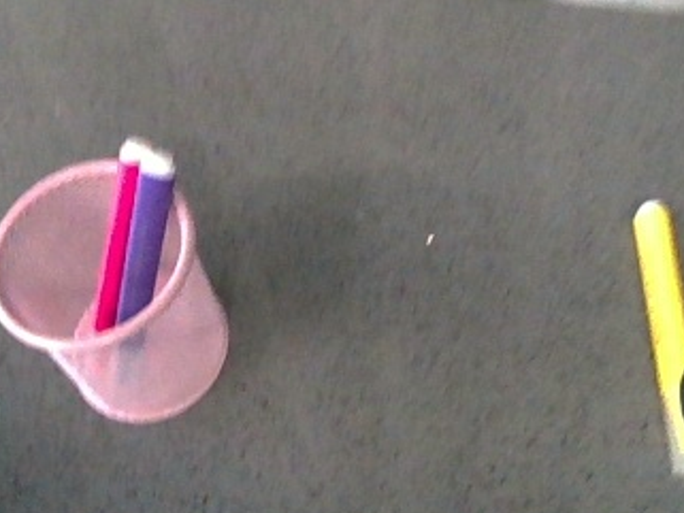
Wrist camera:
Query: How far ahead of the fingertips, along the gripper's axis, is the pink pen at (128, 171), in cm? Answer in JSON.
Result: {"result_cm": 23.3}
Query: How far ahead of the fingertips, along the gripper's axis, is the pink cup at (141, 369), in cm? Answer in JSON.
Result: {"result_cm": 20.0}
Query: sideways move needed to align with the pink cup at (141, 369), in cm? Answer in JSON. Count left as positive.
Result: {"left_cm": 5.7}
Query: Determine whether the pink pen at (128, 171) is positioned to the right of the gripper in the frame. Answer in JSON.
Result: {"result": false}
